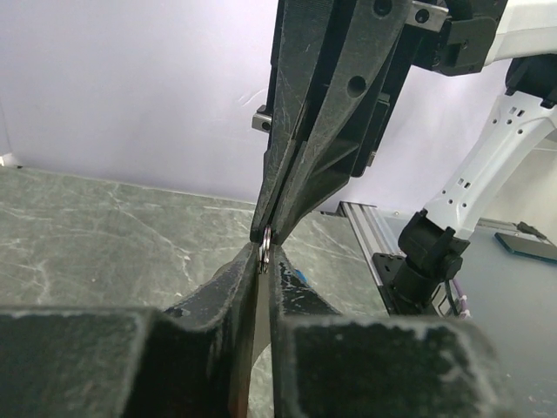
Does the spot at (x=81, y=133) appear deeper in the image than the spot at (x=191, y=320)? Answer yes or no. Yes
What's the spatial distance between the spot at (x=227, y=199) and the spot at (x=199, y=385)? 67 cm
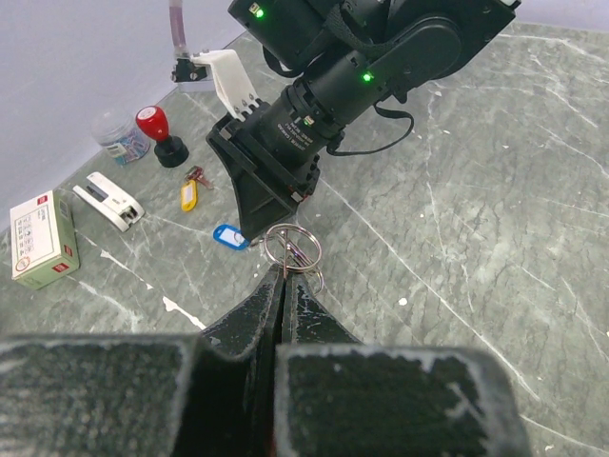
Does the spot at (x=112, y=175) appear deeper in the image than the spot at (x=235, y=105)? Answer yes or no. Yes
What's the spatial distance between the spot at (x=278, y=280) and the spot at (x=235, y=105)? 22 cm
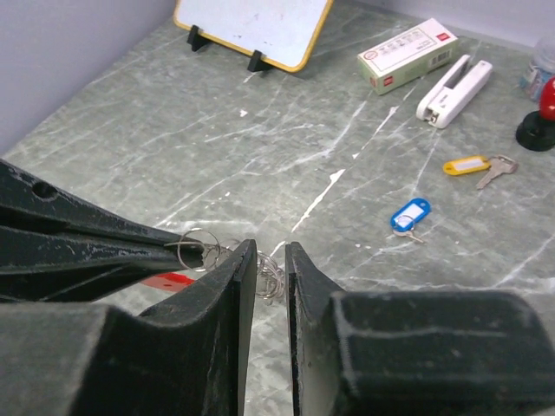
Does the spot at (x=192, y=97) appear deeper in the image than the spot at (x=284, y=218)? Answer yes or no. Yes
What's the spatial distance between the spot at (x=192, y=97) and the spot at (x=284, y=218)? 27 cm
